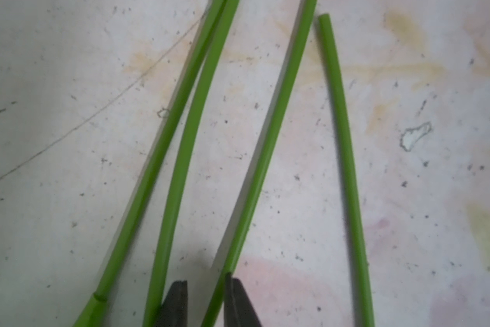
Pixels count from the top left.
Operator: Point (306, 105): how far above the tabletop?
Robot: roughly 0.0 cm
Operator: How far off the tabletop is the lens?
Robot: roughly 10.7 cm
